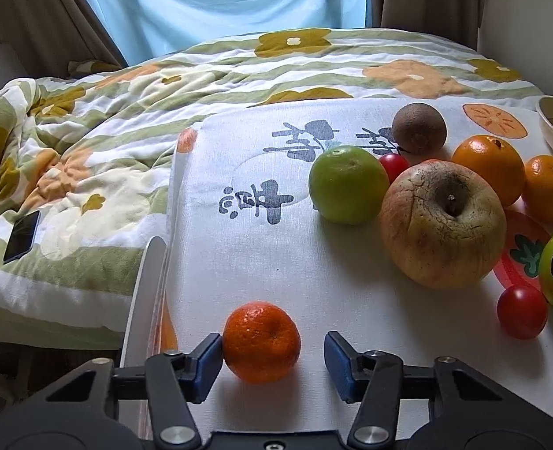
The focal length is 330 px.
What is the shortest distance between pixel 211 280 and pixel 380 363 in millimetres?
129

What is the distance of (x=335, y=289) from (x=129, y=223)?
436mm

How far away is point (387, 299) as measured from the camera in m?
0.18

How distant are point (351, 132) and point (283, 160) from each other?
77mm

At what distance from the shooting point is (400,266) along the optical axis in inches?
6.37

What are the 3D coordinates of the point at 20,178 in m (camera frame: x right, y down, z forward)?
(-0.616, -0.134, 0.613)

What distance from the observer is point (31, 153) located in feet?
2.20

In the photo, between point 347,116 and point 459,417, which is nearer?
point 459,417

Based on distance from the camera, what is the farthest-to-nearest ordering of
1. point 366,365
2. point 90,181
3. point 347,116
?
point 90,181 → point 347,116 → point 366,365

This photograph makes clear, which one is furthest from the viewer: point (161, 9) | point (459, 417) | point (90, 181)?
point (161, 9)

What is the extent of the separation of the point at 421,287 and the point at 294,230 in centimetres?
9.0

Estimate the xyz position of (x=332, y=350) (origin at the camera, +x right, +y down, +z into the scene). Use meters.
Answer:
(0.022, 0.048, 0.120)

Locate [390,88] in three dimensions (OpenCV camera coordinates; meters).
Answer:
(0.284, -0.352, 0.746)

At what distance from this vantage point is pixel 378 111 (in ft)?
1.06

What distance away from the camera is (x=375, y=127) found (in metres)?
0.30

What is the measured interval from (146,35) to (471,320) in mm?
1664

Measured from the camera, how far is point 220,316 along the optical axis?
0.591 ft

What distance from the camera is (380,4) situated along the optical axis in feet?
3.95

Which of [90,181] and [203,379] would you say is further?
[90,181]

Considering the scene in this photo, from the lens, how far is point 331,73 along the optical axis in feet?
2.69

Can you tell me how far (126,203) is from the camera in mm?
555

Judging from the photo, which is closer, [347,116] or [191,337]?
[191,337]

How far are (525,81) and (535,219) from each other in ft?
3.04
